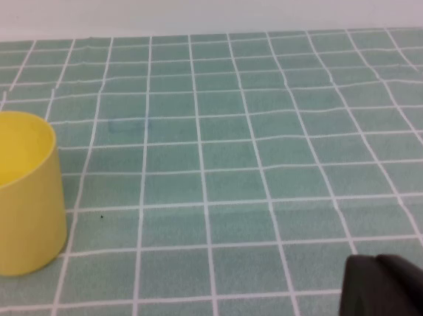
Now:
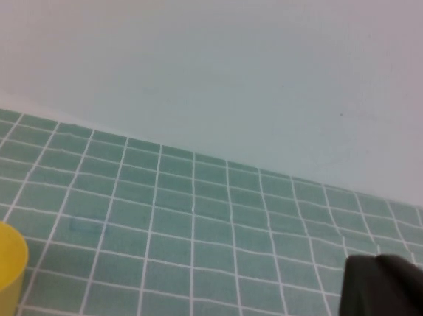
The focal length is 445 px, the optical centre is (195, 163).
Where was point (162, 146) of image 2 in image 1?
[190, 35]
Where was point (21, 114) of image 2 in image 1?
[33, 41]
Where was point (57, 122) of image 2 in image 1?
[73, 39]
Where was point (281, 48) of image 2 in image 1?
out of view
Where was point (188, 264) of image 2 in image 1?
[248, 137]
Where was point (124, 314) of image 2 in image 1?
[189, 197]
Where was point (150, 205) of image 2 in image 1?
[191, 91]
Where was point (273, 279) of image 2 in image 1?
[351, 131]
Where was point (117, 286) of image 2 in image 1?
[174, 172]
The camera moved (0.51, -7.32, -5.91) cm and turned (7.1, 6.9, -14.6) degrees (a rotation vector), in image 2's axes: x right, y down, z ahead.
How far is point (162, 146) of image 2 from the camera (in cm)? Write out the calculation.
In image 1: (190, 35)
Lens distortion: small
Corrected for the turn = (190, 35) rotated by (-7.1, -6.9, 14.6) degrees = (162, 88)
Shift in y = 88 - 146 = -58 px
Pixels from centre = 88 - 163 = -75 px
Depth = (focal length * move down - pixels from centre * move ahead) / shift = (445 * (-7.32) - (-75) * (-5.91)) / (-58) = (-3257.4 - 443.25) / (-58) = -3700.65 / (-58) = 63.8 cm
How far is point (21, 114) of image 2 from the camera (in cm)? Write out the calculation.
In image 1: (33, 41)
Lens distortion: small
Corrected for the turn = (33, 41) rotated by (-7.1, -6.9, 14.6) degrees = (7, 50)
Shift in y = 50 - 114 = -64 px
Pixels from centre = 50 - 163 = -113 px
Depth = (focal length * move down - pixels from centre * move ahead) / shift = (445 * (-7.32) - (-113) * (-5.91)) / (-64) = (-3257.4 - 667.83) / (-64) = -3925.23 / (-64) = 61.3 cm
